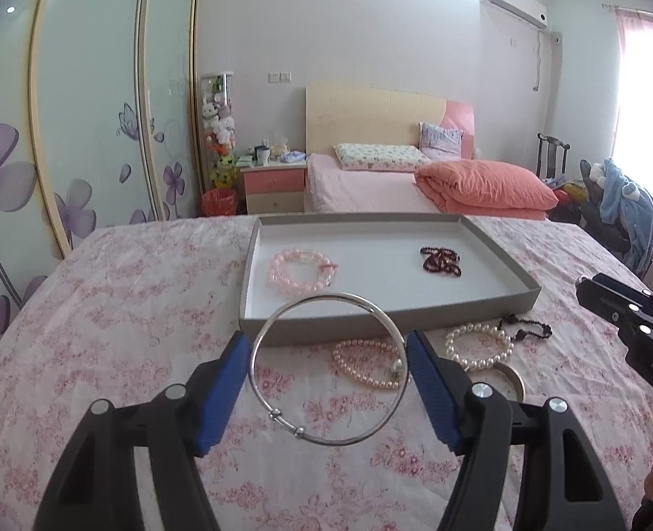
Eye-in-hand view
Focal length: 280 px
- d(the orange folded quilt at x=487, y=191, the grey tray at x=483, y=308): 113 cm.
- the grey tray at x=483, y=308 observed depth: 25 cm.
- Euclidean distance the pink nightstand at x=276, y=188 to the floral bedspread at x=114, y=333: 183 cm.
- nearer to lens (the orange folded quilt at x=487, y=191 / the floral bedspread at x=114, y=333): The floral bedspread.
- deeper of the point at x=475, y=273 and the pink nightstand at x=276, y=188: The pink nightstand at x=276, y=188.
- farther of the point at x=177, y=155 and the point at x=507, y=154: The point at x=507, y=154.
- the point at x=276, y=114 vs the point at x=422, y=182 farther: The point at x=276, y=114.
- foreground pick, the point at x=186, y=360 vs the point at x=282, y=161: The point at x=186, y=360.
